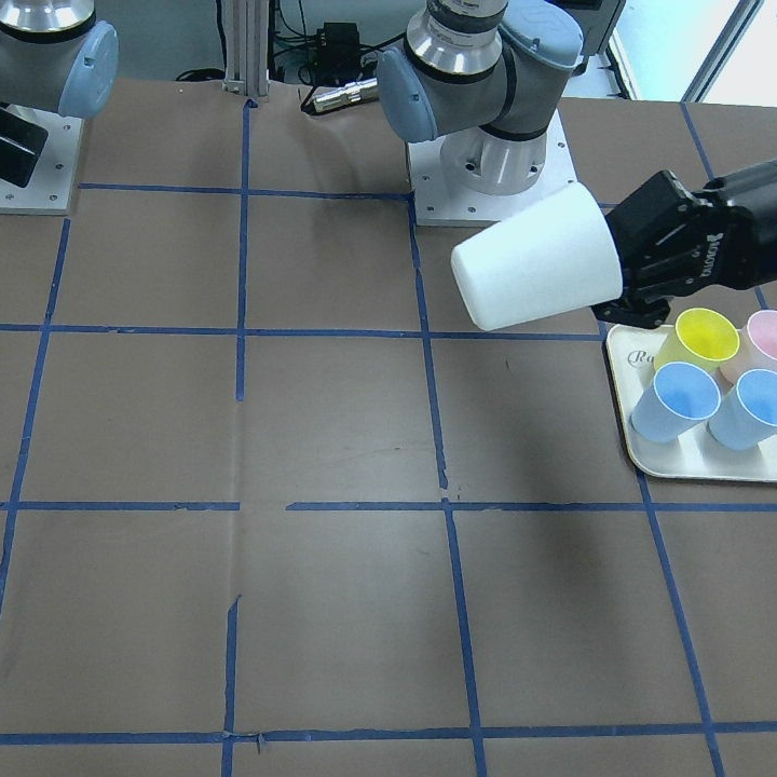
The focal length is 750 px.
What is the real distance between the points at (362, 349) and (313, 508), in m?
0.23
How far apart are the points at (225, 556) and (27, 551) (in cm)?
21.3
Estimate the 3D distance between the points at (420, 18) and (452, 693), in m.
0.75
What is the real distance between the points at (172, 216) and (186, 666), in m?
0.60
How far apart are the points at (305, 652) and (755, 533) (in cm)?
53.7
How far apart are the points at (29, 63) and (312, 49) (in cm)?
153.5
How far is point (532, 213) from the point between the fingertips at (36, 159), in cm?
31.0
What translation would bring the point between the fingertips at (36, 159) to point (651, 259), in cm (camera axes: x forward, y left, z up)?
-1.2, -38.5, -6.6
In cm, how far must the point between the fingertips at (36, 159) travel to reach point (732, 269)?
44.7
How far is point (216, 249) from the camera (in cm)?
103.5
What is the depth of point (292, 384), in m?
0.94
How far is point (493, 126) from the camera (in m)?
1.02
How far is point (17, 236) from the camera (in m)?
1.04
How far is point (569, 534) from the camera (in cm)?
85.6
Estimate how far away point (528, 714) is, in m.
0.76
